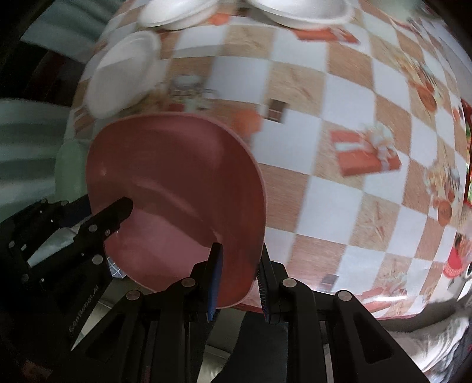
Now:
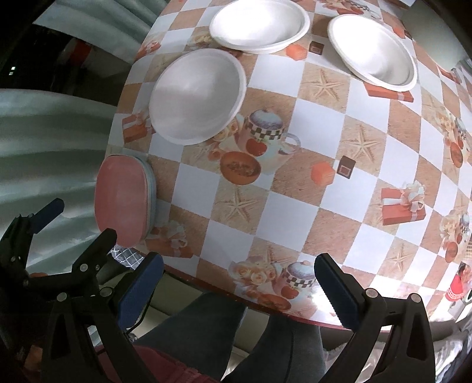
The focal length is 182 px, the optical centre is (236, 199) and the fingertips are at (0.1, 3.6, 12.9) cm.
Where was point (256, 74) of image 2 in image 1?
[180, 46]
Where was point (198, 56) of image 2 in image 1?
[126, 42]
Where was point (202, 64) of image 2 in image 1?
[130, 48]
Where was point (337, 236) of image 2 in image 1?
[279, 194]
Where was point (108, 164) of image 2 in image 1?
[61, 154]
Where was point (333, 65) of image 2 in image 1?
[258, 22]
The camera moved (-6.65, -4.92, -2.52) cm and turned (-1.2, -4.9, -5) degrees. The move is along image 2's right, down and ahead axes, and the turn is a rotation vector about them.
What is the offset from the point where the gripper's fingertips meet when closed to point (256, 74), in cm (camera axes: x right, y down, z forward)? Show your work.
Same point in image 1: (180, 46)
Lens distortion: too large to triangulate
Depth by eye ≈ 19.1 cm
Right of the camera ≈ 2.6 cm
Down from the camera ≈ -16.0 cm
Offset = (right, down, depth) − fingertips = (2.6, -16.0, 19.1) − (0.1, 3.6, 12.9) = (2.5, -19.6, 6.2) cm
Would the fingertips close on that exact spot? no
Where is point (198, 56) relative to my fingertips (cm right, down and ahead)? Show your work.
Same point in image 1: (126, 42)
Lens distortion: too large to triangulate
Depth by eye ≈ 16.8 cm
Right of the camera ≈ -4.5 cm
Down from the camera ≈ -17.6 cm
Offset = (right, down, depth) − fingertips = (-4.5, -17.6, 16.8) − (0.1, 3.6, 12.9) = (-4.6, -21.2, 3.9) cm
Would the fingertips close on that exact spot? no
